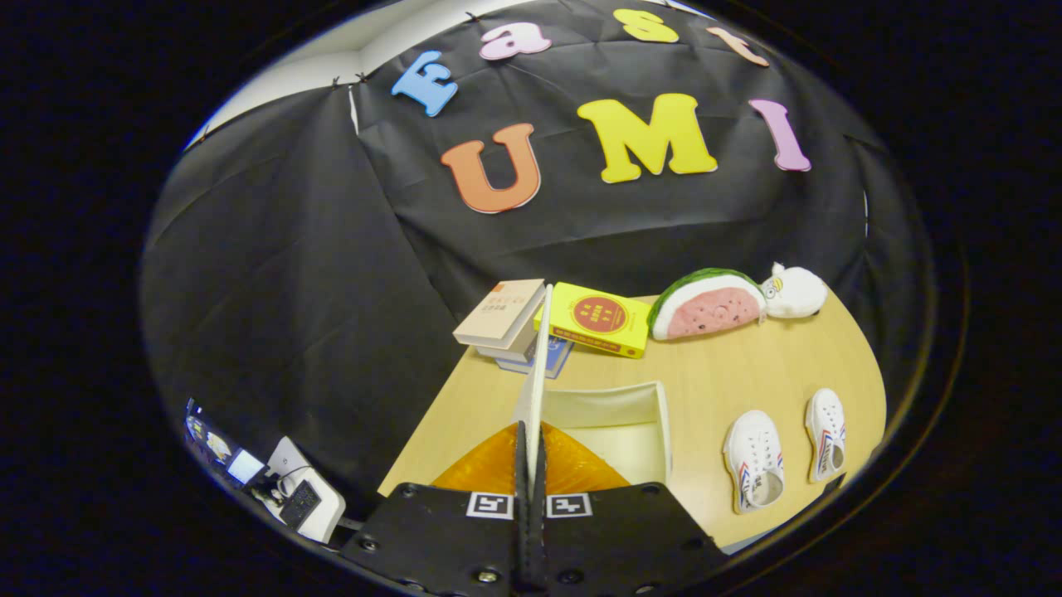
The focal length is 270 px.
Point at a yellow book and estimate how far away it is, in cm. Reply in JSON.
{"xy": [599, 317], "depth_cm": 61.7}
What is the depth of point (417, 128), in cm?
68.7
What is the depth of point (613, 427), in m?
0.403
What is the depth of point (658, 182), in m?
0.651
